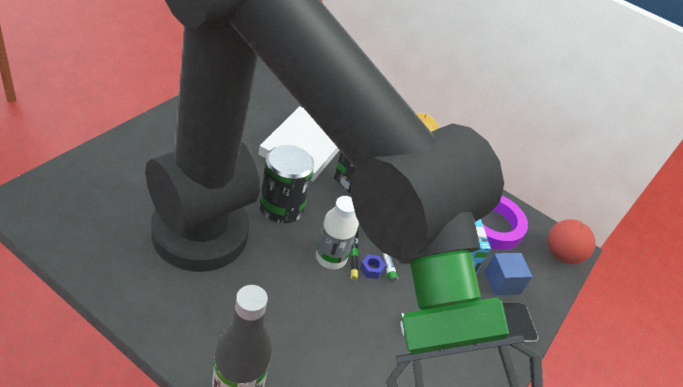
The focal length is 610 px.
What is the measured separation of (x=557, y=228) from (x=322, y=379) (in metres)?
0.478

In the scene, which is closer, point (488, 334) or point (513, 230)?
point (488, 334)

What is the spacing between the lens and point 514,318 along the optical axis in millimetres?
929

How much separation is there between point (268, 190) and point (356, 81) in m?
0.390

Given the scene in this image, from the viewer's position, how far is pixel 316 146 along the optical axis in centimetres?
109.4

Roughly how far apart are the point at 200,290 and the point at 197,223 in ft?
0.353

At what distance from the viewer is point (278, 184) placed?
91.7 cm

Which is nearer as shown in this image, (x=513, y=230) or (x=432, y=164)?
(x=432, y=164)

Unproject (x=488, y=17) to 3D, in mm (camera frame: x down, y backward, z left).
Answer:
(-346, -1196, -289)

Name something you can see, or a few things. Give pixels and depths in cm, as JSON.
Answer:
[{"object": "can", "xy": [285, 184], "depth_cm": 91.4}, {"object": "bottle", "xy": [242, 353], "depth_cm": 63.3}, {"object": "nut", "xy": [371, 271], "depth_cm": 92.8}]

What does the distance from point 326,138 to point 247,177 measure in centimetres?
30.8

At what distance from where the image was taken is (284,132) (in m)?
1.104

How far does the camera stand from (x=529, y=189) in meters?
1.342

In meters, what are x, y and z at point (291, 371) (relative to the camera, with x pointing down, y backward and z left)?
(0.233, -0.807, 0.066)

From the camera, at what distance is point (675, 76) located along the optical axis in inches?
41.27

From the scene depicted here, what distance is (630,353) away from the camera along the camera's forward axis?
1.745 metres

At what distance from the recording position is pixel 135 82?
2.156 metres
